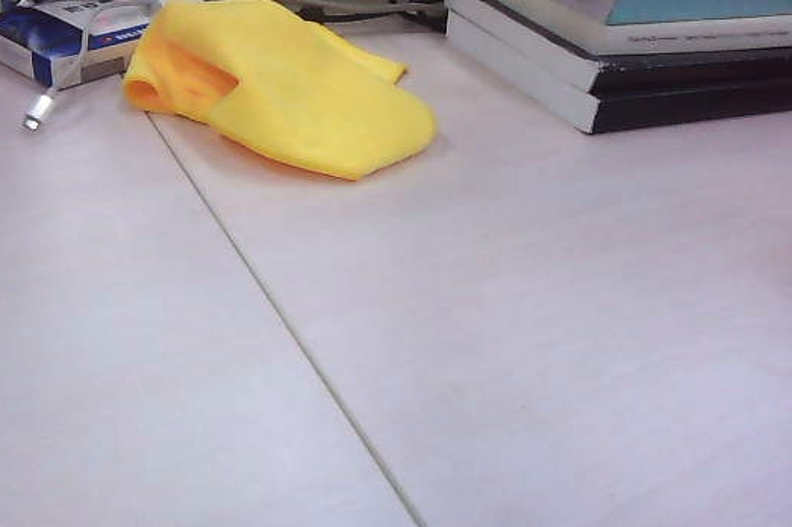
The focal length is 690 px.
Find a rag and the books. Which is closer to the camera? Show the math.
Rag: pixel (283, 87), depth: about 44.5 cm
Books: pixel (627, 32), depth: about 54.8 cm
Compare the depths: 44.5 < 54.8
Answer: rag
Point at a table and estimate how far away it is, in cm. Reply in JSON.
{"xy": [551, 359], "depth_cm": 33.6}
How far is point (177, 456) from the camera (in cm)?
26.5
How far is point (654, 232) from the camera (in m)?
0.443
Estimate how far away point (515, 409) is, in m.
0.307
